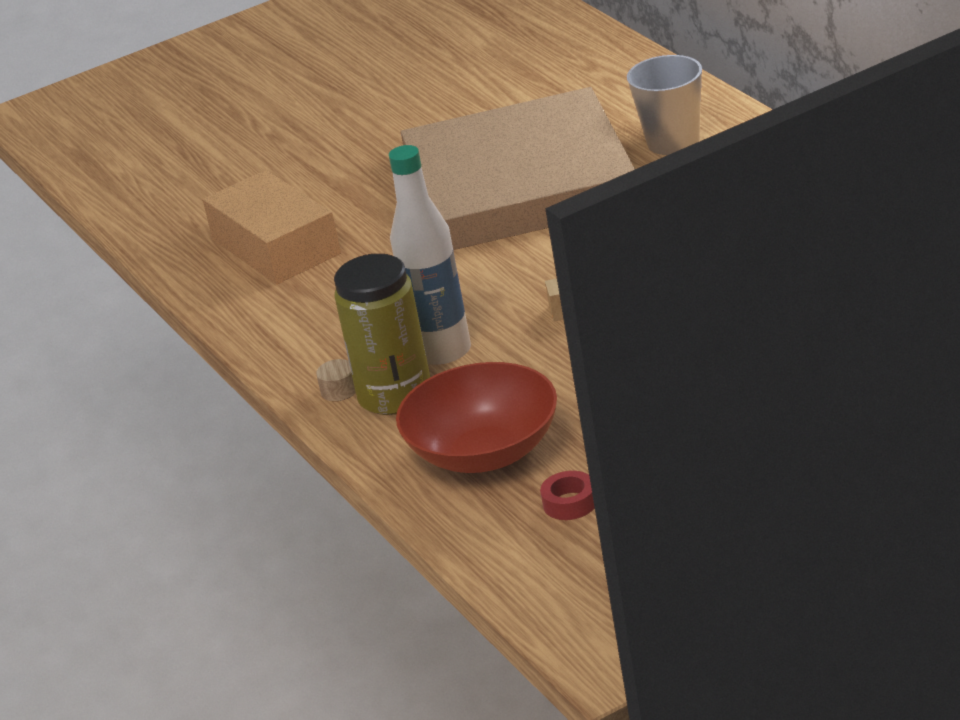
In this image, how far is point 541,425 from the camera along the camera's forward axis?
2397mm

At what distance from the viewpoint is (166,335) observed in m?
4.256

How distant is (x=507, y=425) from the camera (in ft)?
8.147

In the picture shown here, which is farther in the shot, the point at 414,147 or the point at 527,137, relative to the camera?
the point at 527,137

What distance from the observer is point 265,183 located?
2867mm

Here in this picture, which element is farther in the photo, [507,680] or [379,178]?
[507,680]

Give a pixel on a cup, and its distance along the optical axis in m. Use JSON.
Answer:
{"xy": [667, 101], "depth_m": 2.839}

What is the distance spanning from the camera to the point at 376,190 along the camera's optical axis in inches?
115.23

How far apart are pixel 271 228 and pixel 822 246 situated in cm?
102.9

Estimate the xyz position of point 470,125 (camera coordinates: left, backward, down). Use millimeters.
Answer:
(11, -2937, -269)

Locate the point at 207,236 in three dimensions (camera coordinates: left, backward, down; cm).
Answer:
(30.9, -289.9, -14.0)

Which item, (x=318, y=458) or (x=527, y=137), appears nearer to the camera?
(x=318, y=458)

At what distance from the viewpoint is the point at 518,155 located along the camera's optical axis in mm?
2859

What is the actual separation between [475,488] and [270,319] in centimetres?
41.7

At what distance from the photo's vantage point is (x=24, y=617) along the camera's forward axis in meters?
3.668

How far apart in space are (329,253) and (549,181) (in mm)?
254

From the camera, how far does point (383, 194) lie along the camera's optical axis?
2.916m

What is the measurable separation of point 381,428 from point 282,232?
34.1 cm
